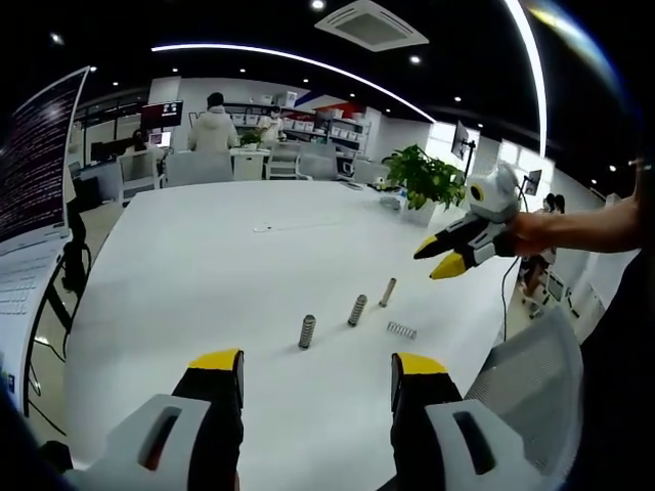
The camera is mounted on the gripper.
What depth would a depth sensor at the camera report for point x=176, y=113?
Answer: 2.04 m, roughly.
From this vantage point, how far off is point x=223, y=180?
Answer: 1.21 m, roughly.
I want to know how far point x=308, y=164 is from the camera.
Answer: It's about 2.22 m away.
Okay, point x=467, y=109 versus point x=487, y=339: which one's closer to the camera?
Answer: Point x=487, y=339 is the nearer one.
Which has more distance from the camera: point x=338, y=268 or point x=389, y=149?
Answer: Point x=389, y=149 is more distant.
Any idea how far point x=176, y=113 is from point x=389, y=149?
Answer: Around 6.27 m, point to point.
how far is it point x=223, y=180 to point x=338, y=268
Answer: roughly 1.12 m
